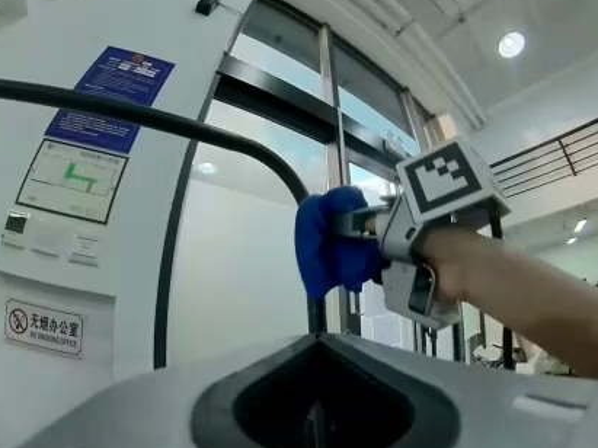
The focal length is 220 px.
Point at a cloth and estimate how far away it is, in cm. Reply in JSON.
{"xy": [326, 245], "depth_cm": 26.2}
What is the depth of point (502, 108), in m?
3.496
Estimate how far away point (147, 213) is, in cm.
51.5
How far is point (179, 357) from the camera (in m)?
0.699
